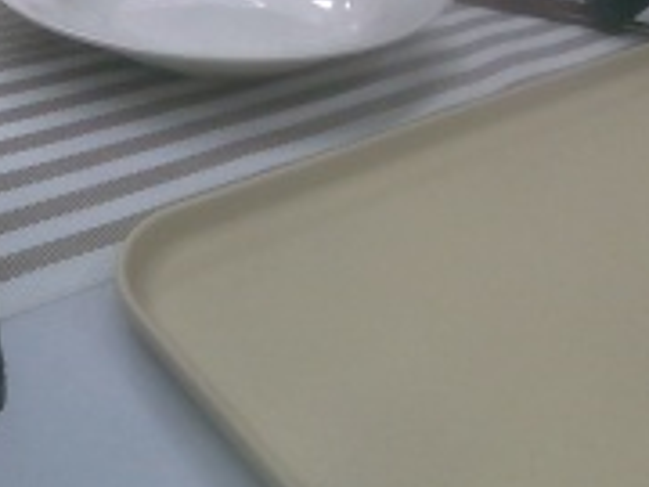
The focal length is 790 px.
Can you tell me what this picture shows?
A beige tray with a raised rim lies partly over a striped cloth on a pale surface, with a white dish behind it.

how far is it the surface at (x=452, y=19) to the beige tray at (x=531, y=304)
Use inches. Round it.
9

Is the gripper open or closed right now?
Can't tell, the gripper isn't clearly visible

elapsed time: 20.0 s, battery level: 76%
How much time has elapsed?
20.0 s

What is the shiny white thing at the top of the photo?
A white dish

